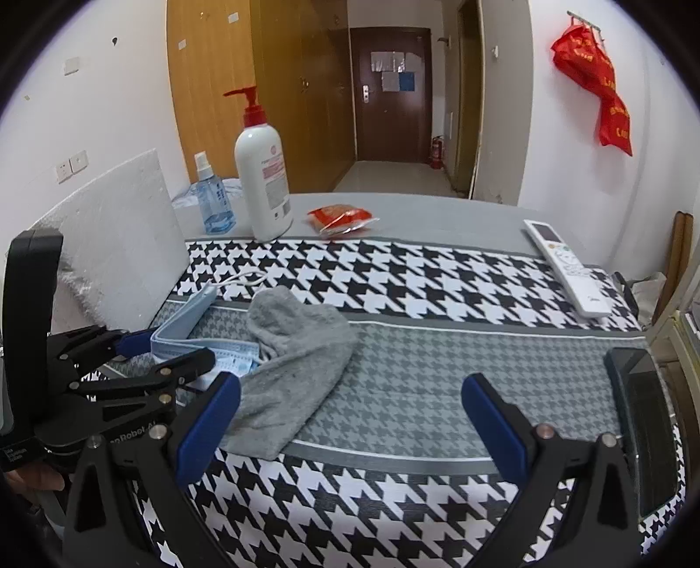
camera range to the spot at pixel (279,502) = 11.5 cm
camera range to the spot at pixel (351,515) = 11.0 cm
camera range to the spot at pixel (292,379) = 16.5 cm
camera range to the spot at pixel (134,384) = 10.5 cm
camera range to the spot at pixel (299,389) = 16.2 cm
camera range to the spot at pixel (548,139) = 77.1 cm
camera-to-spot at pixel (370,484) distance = 12.3 cm
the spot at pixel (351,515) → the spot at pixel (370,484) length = 2.2 cm
